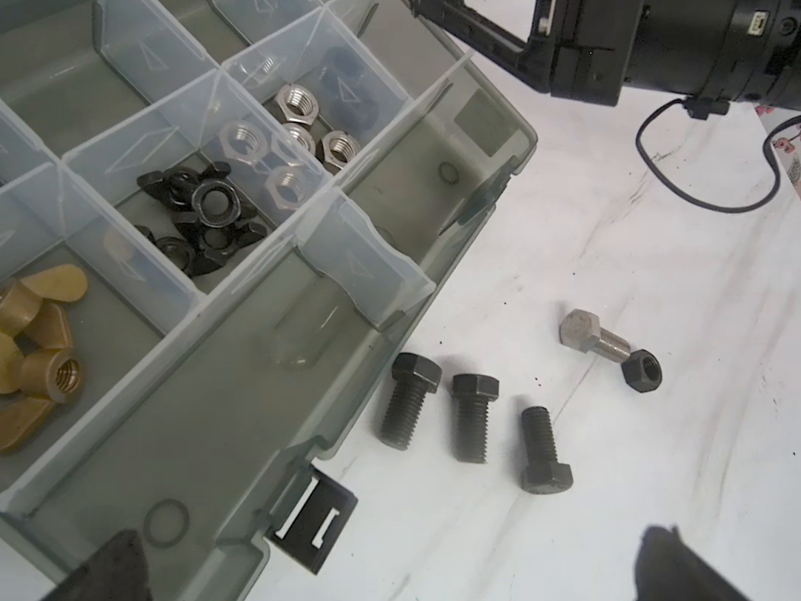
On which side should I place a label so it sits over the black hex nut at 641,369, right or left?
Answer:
right
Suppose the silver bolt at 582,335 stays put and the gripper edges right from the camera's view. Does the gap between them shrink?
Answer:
yes
